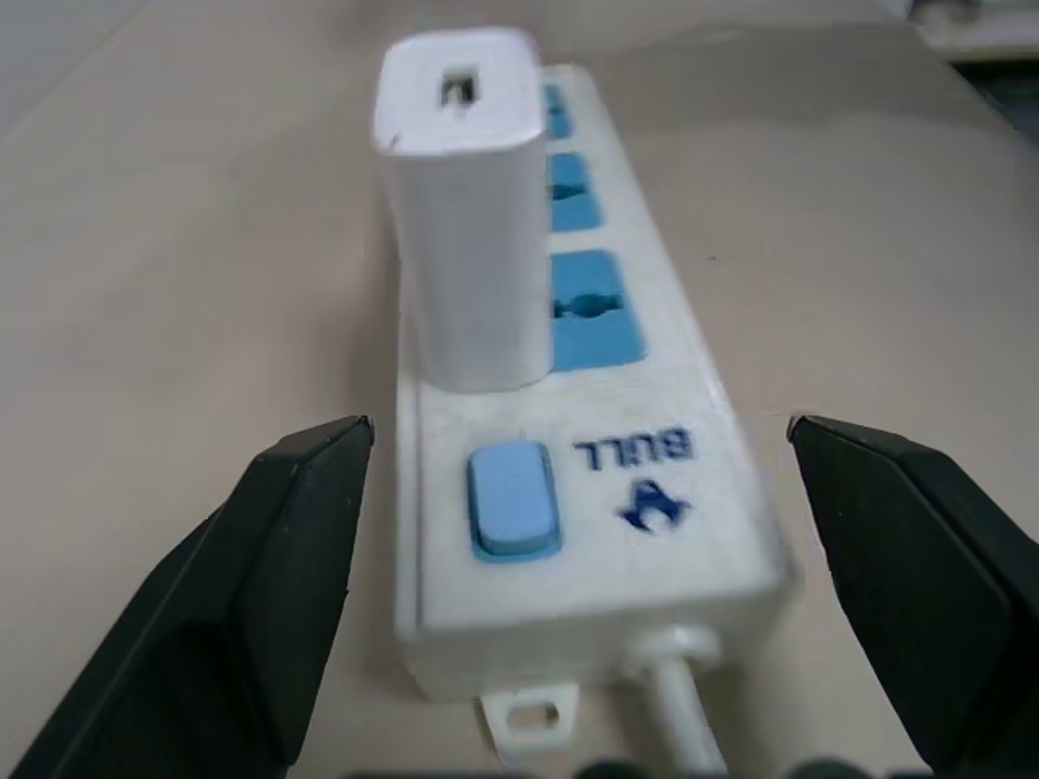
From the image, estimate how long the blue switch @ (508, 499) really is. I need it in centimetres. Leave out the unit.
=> 1.7
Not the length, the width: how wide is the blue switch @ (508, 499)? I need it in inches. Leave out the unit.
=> 0.5
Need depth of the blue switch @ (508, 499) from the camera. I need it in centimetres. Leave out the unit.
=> 8.7
